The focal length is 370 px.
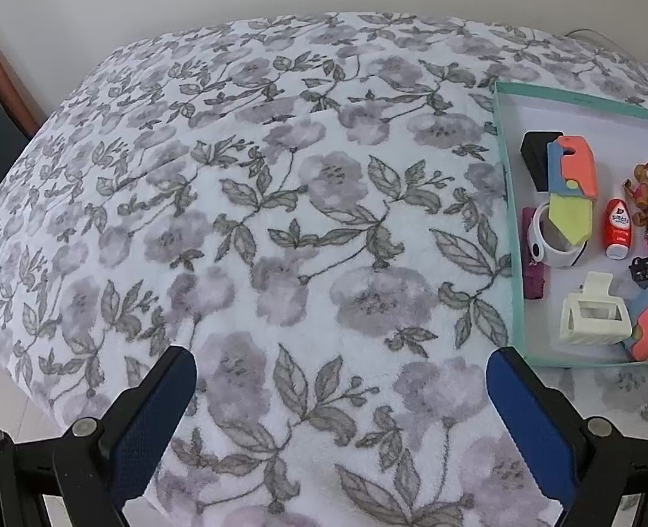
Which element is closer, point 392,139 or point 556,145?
point 556,145

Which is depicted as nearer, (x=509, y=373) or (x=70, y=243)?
(x=509, y=373)

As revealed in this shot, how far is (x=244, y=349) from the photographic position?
0.270 metres

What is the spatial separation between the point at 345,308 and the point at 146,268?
197 mm

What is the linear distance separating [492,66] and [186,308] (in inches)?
17.53

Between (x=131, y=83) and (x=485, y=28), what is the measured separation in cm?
61.1

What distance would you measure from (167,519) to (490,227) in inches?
13.73

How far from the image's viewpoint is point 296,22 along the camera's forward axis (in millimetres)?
524

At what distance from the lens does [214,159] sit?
381 millimetres

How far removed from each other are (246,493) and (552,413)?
0.219 metres

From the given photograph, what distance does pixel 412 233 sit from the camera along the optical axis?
292 millimetres

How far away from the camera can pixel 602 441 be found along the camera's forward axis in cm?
5.7

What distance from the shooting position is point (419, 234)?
0.953ft

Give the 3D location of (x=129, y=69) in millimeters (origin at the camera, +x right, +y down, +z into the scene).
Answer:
(-396, -382, 586)

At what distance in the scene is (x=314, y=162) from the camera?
0.350 m

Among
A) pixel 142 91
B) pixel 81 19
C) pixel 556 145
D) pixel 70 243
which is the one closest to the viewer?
pixel 556 145

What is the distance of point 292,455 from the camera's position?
0.225 metres

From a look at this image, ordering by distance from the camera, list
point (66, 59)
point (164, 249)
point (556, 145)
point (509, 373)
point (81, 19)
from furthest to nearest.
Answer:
1. point (66, 59)
2. point (81, 19)
3. point (164, 249)
4. point (556, 145)
5. point (509, 373)

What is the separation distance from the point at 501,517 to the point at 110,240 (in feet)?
1.432

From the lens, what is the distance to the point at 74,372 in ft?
0.936

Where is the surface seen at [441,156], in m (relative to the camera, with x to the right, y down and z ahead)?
(0.111, -0.101, 0.326)

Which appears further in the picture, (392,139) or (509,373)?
(392,139)

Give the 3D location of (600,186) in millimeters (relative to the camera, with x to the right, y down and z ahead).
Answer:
(264, -71, 272)
